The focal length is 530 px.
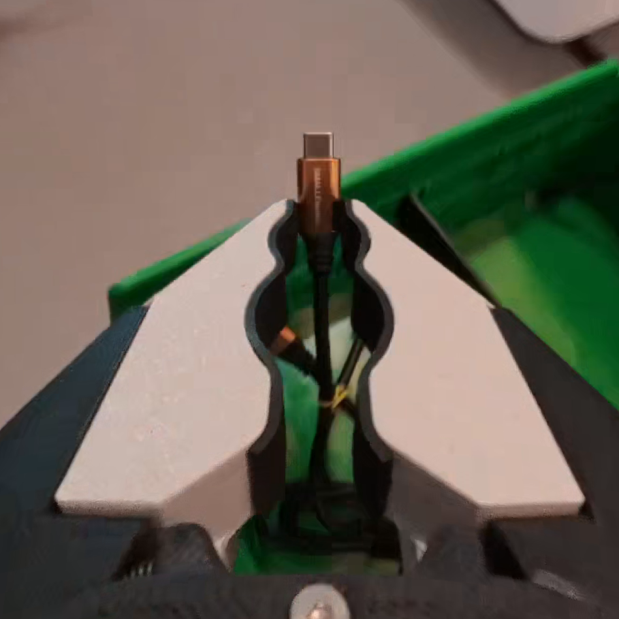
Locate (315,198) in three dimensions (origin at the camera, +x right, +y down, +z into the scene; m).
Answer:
(0.002, -0.032, 0.142)

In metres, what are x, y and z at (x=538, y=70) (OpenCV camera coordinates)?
(0.163, -0.172, 0.353)

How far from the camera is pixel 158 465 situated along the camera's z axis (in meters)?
0.071

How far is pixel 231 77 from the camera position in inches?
13.17

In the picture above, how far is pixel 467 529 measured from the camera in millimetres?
64

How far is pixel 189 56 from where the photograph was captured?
0.337 m

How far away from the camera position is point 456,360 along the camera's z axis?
0.084 metres

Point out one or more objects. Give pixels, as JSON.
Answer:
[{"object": "black cable", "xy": [321, 311]}]

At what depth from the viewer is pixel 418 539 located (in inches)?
3.05

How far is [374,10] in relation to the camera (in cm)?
36.0

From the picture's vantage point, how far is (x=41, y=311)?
0.925 feet

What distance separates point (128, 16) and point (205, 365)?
0.353 meters
